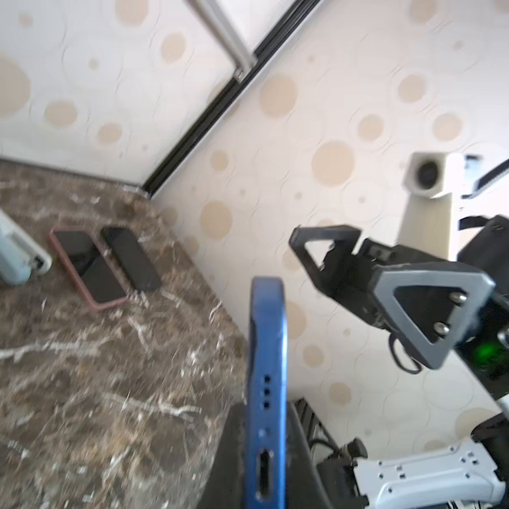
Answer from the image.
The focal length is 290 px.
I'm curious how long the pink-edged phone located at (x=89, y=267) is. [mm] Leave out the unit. 156
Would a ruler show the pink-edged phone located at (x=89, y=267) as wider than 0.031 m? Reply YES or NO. YES
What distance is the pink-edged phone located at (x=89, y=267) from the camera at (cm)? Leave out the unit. 48.0
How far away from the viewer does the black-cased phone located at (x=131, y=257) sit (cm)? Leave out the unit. 57.5
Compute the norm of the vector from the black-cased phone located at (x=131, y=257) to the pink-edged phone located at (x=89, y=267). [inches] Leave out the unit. 4.0
